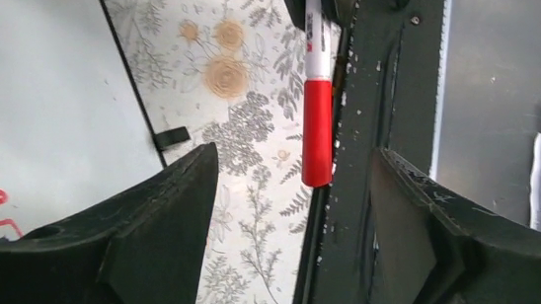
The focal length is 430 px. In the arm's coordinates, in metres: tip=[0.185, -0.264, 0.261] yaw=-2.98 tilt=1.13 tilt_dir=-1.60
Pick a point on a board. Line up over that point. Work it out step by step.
Board: pixel (15, 140)
Going straight down, the gripper lands at: (192, 186)
Offset right in the image: about -0.113 m
Offset up in the image: about 0.019 m
Image right, in the arm's axes = (cos(yaw), sin(yaw)) = (cos(-2.98), sin(-2.98)) = (-0.987, -0.161)
Image up, in the arm's axes = (-sin(yaw), cos(yaw)) = (0.161, -0.987)
Move = offset right * image right + offset up * image up = -0.113 * (-0.987, -0.161) + 0.019 * (0.161, -0.987) = (0.115, -0.001) m
Target = tip + move = (0.185, -0.264) + (0.115, -0.001) = (0.300, -0.265) m
Distance to move = sqrt(0.115^2 + (-0.001)^2) = 0.115 m
Lined up already (within 0.02 m)? 0.115 >= 0.02, so no
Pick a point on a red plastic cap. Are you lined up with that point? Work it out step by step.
Red plastic cap: pixel (318, 160)
Going straight down, the gripper lands at: (192, 186)
Offset right in the image: about 0.017 m
Offset up in the image: about 0.002 m
Image right, in the arm's axes = (cos(yaw), sin(yaw)) = (cos(-2.98), sin(-2.98)) = (-0.987, -0.161)
Image up, in the arm's axes = (-sin(yaw), cos(yaw)) = (0.161, -0.987)
Move = offset right * image right + offset up * image up = 0.017 * (-0.987, -0.161) + 0.002 * (0.161, -0.987) = (-0.016, -0.005) m
Target = tip + move = (0.185, -0.264) + (-0.016, -0.005) = (0.169, -0.269) m
Distance to move = sqrt((-0.016)^2 + (-0.005)^2) = 0.017 m
Lined up (within 0.02 m)? 0.017 < 0.02, so yes
